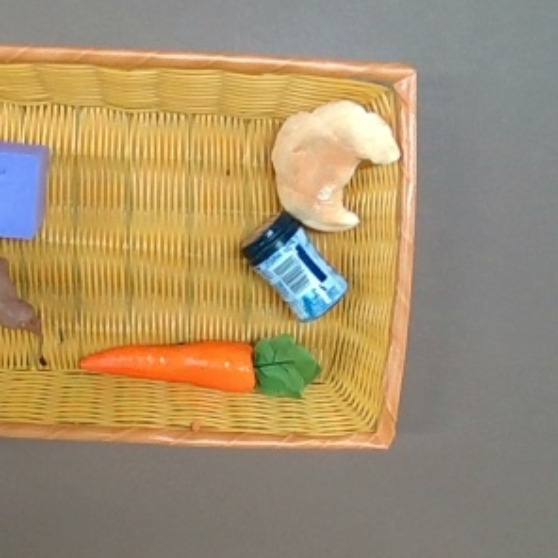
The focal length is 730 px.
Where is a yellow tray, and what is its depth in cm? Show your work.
Location: (140, 425)
Edge pixels: (124, 440), (140, 55)
Apparent span = √((140 − 124)² + (440 − 55)²) = 385 px
True span ≈ 28.0 cm
Distance = focal length × true span / apparent span = 730 × 28.0 / 385 = 53.1 cm
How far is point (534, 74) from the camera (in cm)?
55.9
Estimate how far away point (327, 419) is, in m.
0.577
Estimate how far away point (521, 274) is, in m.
0.589
